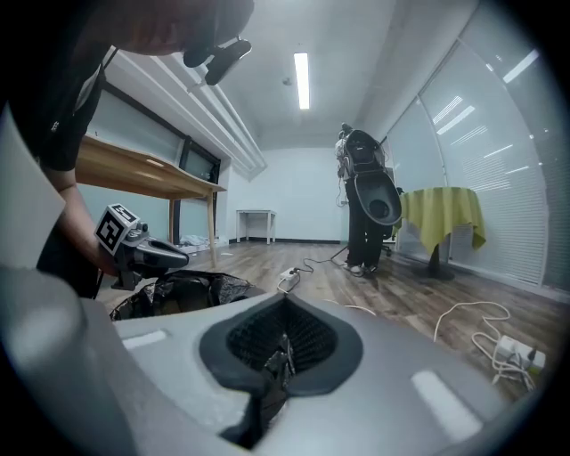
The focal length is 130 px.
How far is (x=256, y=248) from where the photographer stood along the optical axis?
2306 millimetres

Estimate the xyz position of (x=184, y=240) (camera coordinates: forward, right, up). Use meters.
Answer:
(1.751, -1.539, -0.205)

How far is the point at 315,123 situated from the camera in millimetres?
3295

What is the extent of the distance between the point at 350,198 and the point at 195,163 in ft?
8.350

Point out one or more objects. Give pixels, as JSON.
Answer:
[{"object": "bag", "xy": [177, 289]}]

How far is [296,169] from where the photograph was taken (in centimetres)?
334.5

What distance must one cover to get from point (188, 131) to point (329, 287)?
2.694 metres

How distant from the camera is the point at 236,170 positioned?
2.842 m

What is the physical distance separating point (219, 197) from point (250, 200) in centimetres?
98.9

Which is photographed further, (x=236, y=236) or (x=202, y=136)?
(x=236, y=236)

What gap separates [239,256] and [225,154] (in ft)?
6.929

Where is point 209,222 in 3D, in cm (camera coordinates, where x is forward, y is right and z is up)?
(116.1, -71.7, 4.9)

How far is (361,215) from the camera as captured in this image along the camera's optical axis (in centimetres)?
112.8

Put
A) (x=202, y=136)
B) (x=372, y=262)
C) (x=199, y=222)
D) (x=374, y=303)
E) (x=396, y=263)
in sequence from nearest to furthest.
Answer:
1. (x=374, y=303)
2. (x=372, y=262)
3. (x=396, y=263)
4. (x=202, y=136)
5. (x=199, y=222)

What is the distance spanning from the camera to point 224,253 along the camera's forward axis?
5.896ft

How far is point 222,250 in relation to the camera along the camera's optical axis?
6.479 feet

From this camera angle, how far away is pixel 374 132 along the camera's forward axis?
8.397 feet

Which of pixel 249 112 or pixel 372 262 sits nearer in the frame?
pixel 372 262
